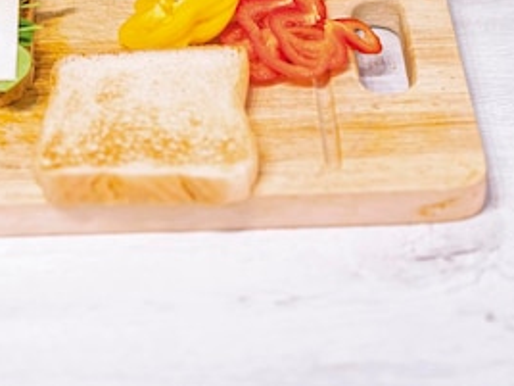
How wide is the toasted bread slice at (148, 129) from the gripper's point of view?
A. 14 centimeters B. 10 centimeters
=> B
